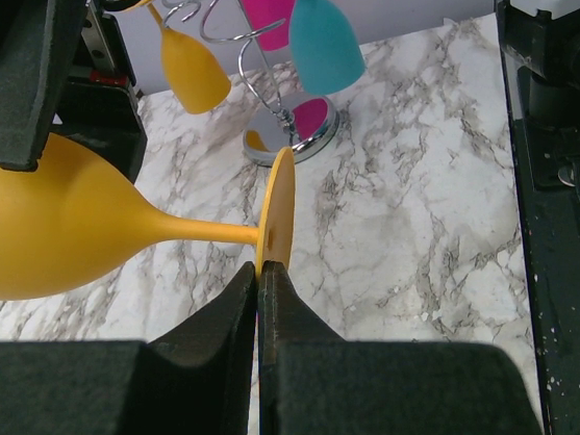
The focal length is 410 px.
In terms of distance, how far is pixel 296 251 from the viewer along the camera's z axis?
0.47m

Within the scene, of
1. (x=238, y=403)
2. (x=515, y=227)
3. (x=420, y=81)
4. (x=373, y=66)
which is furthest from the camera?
(x=373, y=66)

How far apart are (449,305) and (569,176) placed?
0.18 meters

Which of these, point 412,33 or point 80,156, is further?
point 412,33

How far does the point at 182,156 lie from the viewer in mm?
686

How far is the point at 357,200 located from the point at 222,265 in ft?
0.60

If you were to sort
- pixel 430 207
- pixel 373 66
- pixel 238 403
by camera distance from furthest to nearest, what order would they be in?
pixel 373 66 > pixel 430 207 > pixel 238 403

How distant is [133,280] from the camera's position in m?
0.54

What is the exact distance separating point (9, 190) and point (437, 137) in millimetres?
460

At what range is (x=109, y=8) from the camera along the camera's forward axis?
23.0 cm

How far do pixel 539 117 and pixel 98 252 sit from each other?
0.44 meters

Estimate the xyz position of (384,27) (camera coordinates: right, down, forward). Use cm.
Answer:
(16.6, -33.4, 72.0)

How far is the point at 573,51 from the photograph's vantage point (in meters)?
0.34

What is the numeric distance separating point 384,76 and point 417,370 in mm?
640

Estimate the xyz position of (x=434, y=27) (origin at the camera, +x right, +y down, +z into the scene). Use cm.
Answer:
(24.7, -32.4, 70.0)

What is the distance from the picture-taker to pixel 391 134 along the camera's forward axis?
0.53 m

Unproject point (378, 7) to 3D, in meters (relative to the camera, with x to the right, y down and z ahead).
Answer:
(0.150, -0.357, 0.696)

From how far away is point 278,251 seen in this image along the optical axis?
163mm

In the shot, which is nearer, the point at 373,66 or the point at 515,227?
the point at 515,227

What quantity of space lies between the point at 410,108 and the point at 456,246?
22.8 cm

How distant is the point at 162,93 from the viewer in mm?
878

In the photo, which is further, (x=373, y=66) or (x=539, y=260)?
(x=373, y=66)

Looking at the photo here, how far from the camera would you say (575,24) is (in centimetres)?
33.1
